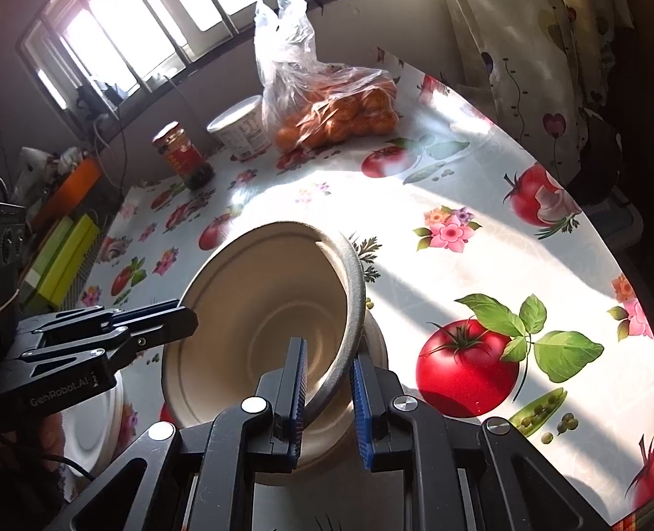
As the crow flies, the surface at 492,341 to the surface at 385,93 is 336 millimeters.
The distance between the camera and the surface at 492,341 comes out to 174 millimeters.
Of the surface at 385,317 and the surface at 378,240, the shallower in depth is the surface at 385,317.
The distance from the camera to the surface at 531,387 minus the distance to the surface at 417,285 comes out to -82 millimeters.
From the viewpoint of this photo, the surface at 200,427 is 70 millimeters away.
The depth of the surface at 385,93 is 357 millimeters.
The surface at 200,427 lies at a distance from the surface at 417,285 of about 190 millimeters.
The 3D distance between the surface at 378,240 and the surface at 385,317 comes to 79 millimeters.
